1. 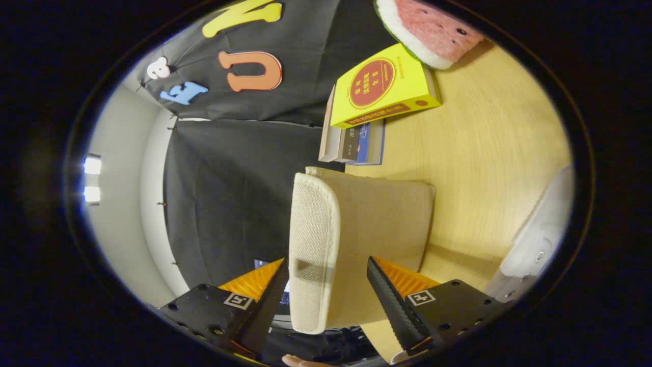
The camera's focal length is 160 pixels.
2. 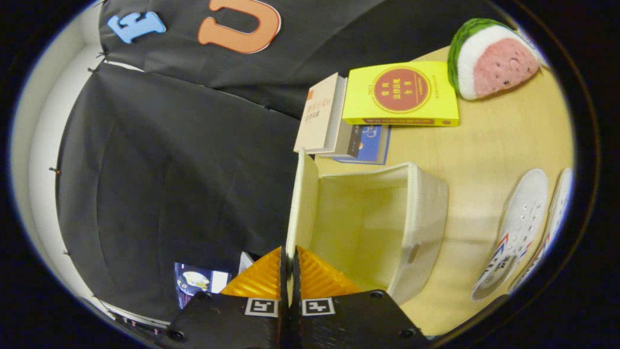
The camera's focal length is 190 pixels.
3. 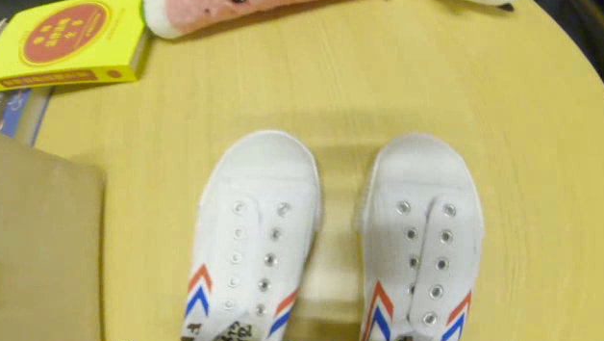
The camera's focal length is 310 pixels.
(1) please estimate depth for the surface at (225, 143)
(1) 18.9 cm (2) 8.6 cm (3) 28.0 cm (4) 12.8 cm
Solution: 3
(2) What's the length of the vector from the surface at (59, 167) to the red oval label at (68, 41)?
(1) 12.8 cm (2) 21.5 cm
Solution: 2
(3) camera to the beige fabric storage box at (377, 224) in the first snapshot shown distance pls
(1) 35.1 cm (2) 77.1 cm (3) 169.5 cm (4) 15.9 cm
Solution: 4
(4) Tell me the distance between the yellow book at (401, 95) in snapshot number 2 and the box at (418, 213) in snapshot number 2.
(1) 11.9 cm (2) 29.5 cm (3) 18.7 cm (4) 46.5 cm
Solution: 2
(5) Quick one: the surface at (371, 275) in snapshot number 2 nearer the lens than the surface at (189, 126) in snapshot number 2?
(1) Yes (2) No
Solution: 1
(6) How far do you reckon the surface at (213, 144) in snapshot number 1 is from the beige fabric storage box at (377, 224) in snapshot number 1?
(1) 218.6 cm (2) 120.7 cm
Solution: 2
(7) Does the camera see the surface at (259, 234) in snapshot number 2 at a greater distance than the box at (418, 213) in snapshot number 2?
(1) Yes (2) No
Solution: 1
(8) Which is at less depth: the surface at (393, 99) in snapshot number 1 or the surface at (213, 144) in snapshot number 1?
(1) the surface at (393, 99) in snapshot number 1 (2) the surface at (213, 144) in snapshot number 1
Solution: 1
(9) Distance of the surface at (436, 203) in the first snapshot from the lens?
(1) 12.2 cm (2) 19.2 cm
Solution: 2
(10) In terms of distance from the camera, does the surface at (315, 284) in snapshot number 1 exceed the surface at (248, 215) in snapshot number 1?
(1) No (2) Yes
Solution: 1
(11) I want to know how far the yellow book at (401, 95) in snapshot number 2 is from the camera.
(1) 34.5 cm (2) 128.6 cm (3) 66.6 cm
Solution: 1
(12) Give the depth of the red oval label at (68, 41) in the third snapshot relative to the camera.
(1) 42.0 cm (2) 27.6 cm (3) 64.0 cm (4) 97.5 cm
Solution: 2
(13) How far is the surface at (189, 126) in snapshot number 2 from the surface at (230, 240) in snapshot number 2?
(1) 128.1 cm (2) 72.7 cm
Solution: 2
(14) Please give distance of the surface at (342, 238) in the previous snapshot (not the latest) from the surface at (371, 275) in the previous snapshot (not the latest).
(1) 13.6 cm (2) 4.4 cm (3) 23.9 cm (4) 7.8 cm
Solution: 1
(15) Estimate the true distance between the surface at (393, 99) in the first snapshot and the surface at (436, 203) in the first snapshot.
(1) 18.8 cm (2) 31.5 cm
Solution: 1
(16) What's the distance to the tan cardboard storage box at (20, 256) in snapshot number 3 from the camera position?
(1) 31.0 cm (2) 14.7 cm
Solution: 2
